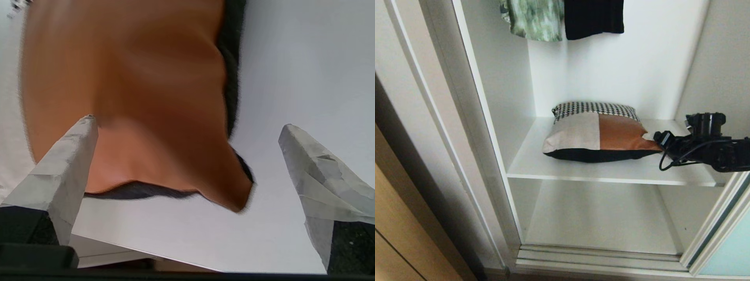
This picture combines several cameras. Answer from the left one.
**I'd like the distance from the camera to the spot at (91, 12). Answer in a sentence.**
It's 159mm away.

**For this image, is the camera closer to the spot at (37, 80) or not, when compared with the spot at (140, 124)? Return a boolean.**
false

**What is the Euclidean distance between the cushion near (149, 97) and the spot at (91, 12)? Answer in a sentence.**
They're about 79mm apart.

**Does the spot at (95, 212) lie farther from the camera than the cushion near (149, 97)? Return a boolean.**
true

